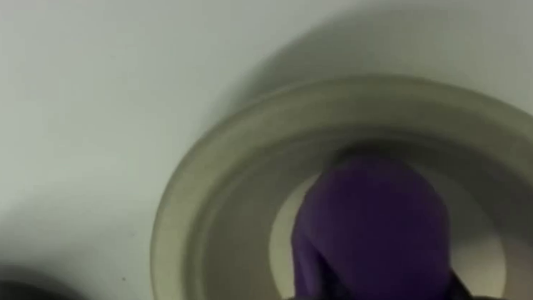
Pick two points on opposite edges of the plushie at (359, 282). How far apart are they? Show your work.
Real size ≈ 4.8 cm
Edge pixels: (295, 286), (451, 277)
Apparent size = √((451 − 295)² + (286 − 277)²) = 156 px
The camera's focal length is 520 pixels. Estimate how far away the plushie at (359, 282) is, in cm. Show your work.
Distance from the camera = focal length × real size ÷ apparent size = 520 × 4.8 ÷ 156 = 16.0 cm
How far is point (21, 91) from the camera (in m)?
0.216
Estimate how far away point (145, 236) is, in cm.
23.3
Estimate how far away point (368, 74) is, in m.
0.173
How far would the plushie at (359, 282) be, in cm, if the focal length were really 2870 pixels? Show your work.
Distance from the camera = focal length × real size ÷ apparent size = 2870 × 4.8 ÷ 156 = 88.3 cm
